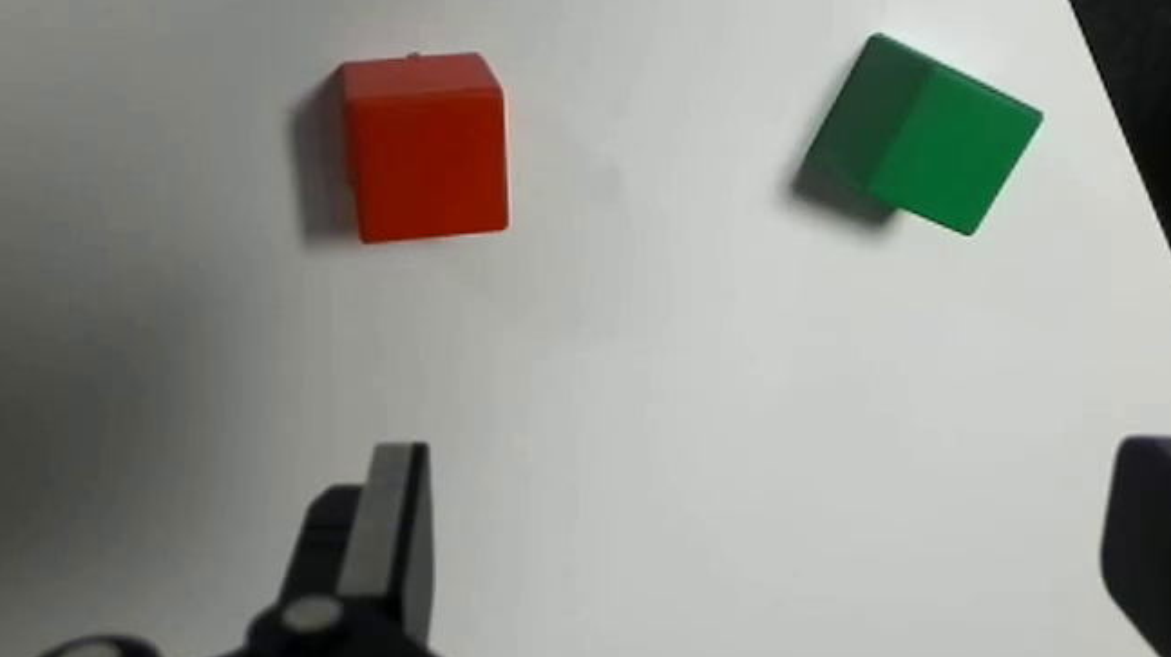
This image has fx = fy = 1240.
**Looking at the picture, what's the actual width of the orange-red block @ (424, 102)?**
Approximately 50 mm.

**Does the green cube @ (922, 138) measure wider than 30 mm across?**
yes

